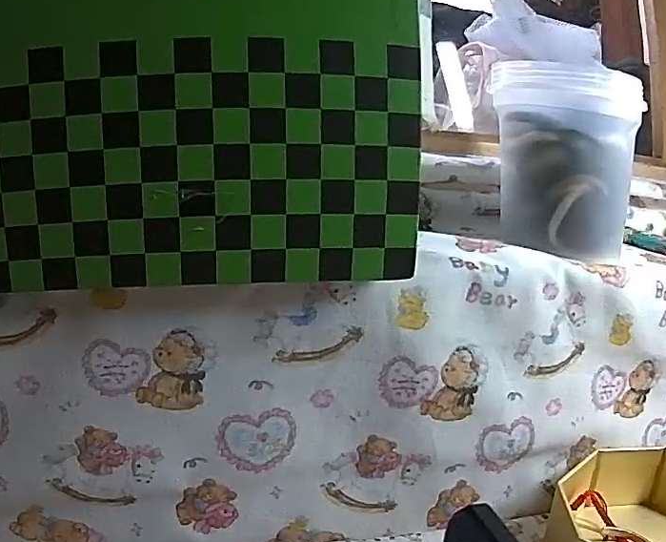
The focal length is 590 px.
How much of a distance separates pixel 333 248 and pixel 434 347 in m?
0.077

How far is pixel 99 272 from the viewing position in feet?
0.668

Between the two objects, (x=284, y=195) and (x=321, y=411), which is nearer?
(x=284, y=195)

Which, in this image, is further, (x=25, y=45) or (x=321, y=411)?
(x=321, y=411)

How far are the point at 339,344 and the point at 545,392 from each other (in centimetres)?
12.1

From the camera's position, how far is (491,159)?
1.301 feet

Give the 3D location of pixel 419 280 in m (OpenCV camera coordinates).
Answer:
(0.039, 0.004, 0.261)

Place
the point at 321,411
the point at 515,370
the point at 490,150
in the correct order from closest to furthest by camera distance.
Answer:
the point at 321,411 < the point at 515,370 < the point at 490,150

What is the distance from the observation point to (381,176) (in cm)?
22.3

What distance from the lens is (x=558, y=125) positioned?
29.0cm

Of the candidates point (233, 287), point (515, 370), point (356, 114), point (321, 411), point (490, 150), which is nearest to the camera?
point (356, 114)

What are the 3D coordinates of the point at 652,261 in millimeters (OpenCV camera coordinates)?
(196, -11, 318)

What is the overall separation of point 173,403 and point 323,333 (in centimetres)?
7.2

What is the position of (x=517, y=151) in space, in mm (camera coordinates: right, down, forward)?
(105, -67, 314)

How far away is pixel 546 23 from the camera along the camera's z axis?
18.93 inches

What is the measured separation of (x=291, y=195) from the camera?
0.705ft

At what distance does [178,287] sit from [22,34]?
11.8 centimetres

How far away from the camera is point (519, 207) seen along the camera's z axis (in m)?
0.319

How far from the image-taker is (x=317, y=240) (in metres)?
0.222

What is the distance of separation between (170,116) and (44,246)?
0.218 feet

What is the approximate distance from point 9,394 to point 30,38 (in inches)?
5.93

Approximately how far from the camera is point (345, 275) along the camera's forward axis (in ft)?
0.751

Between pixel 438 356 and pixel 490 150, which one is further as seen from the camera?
pixel 490 150
